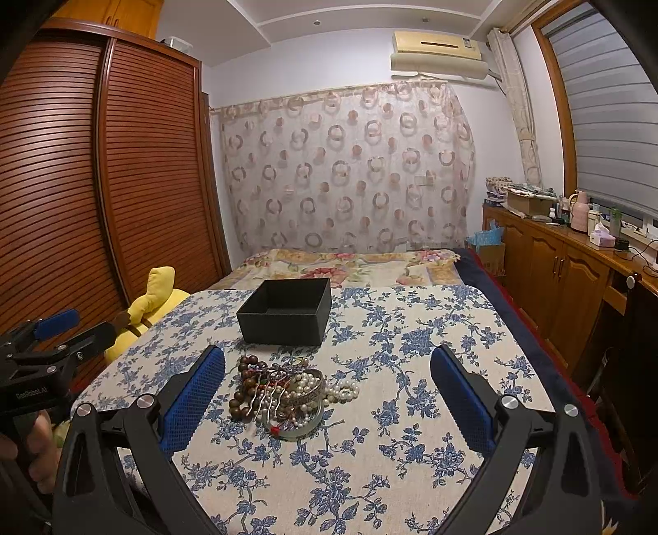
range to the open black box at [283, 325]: 36.3 cm
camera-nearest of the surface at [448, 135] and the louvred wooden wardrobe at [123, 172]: the louvred wooden wardrobe at [123, 172]
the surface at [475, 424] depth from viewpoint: 6.4 cm
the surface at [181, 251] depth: 114.9 cm
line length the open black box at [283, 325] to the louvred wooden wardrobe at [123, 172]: 98.5 cm
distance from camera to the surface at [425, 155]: 187.6 cm
